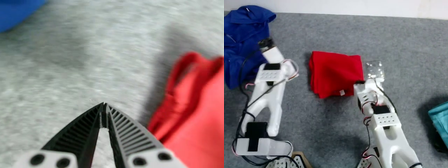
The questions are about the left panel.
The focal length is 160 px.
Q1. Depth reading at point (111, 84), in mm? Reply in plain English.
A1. That's 166 millimeters.

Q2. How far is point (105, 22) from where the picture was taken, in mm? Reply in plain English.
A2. The camera is 158 millimeters from point (105, 22).

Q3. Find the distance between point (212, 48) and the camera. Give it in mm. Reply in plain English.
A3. 181 millimeters.

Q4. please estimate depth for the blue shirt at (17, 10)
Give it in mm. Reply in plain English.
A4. It's roughly 139 millimeters from the lens.

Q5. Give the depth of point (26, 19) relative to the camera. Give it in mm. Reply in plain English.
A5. That's 145 millimeters.

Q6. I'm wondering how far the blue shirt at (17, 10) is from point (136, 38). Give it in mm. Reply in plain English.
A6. Roughly 113 millimeters.

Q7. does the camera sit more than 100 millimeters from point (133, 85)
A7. Yep

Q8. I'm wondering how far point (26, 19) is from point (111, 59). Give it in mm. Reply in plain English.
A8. 86 millimeters

